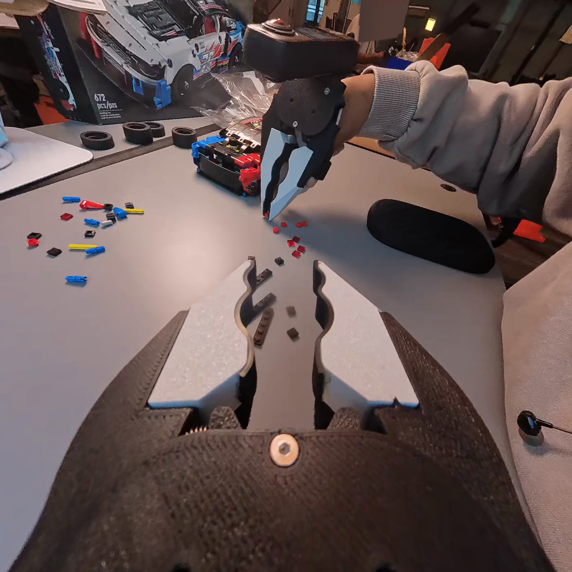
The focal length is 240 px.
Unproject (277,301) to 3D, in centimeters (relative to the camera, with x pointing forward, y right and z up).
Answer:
(24.0, -0.9, -1.5)

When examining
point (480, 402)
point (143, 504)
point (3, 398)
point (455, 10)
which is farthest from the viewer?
point (455, 10)

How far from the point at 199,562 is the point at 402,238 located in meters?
0.362

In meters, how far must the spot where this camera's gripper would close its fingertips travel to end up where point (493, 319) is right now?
0.276

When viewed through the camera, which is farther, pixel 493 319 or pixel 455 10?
pixel 455 10

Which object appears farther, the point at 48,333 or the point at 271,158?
the point at 271,158

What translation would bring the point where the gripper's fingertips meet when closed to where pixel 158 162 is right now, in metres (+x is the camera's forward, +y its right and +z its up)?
(0.236, -0.207, 0.185)

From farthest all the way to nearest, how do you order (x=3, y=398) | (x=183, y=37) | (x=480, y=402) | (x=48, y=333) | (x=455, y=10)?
(x=455, y=10) → (x=183, y=37) → (x=480, y=402) → (x=48, y=333) → (x=3, y=398)

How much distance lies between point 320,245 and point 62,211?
30.3 cm

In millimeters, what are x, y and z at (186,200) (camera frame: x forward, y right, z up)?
(331, -137, 118)

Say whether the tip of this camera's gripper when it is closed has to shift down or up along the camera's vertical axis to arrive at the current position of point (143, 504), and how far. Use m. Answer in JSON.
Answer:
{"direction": "down", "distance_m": 0.053}

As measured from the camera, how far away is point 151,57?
1.456 feet

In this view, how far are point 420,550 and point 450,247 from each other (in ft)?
1.209

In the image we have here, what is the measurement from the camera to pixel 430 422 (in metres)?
0.059

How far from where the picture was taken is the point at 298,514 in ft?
0.137

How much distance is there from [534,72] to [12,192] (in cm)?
696.4

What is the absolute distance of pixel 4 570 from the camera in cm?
10.8

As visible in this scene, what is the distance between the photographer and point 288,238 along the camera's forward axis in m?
0.314

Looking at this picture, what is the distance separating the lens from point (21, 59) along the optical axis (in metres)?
1.308

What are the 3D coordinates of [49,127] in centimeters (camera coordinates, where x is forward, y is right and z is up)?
(40.2, -39.6, 26.5)

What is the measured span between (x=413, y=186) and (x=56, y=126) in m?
0.679

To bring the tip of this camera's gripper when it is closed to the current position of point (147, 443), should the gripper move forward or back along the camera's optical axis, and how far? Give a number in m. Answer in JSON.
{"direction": "back", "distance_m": 0.098}

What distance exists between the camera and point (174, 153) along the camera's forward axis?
1.379ft

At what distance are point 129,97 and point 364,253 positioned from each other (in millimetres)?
523

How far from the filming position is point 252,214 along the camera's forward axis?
0.336 metres

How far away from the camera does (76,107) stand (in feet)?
1.388

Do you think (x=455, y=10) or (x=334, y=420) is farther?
(x=455, y=10)
